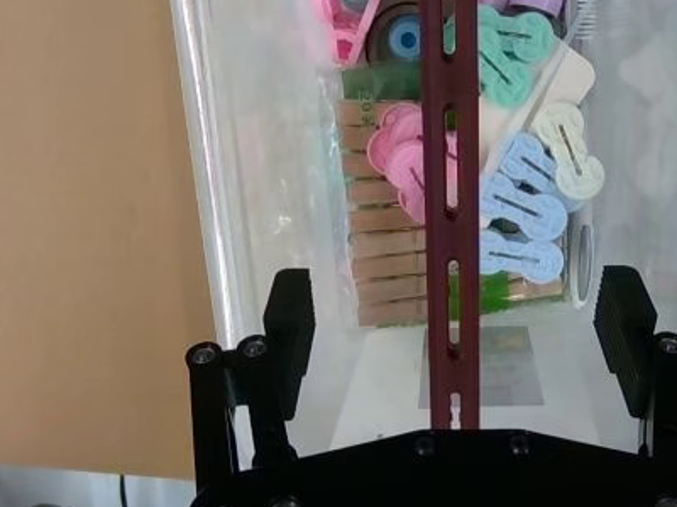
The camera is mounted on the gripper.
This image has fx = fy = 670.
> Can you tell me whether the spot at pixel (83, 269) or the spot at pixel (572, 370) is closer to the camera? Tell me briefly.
That would be the spot at pixel (572, 370).
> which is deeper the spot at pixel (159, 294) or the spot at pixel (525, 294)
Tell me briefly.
The spot at pixel (159, 294), it's more distant.
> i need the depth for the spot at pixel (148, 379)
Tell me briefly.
It's roughly 52.6 centimetres from the lens.
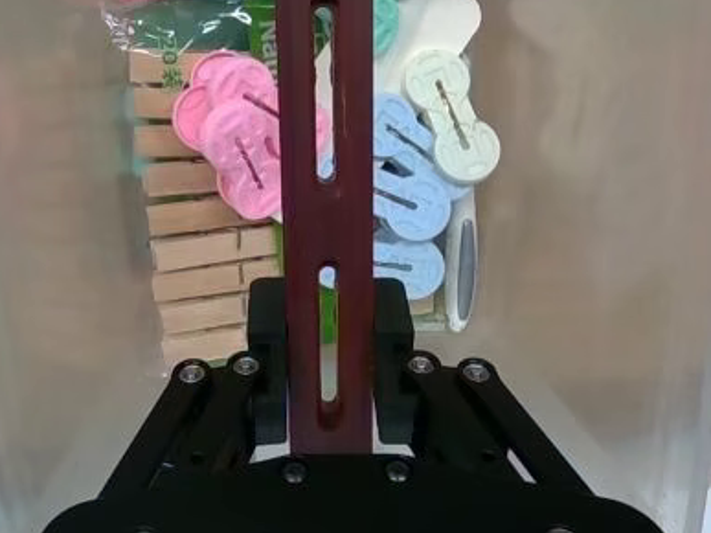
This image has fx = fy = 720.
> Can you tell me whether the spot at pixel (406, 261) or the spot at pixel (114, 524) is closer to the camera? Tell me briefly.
That would be the spot at pixel (114, 524).
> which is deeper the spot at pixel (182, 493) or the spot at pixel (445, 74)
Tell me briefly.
The spot at pixel (445, 74), it's more distant.
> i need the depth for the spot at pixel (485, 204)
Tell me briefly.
It's roughly 33.9 centimetres from the lens.
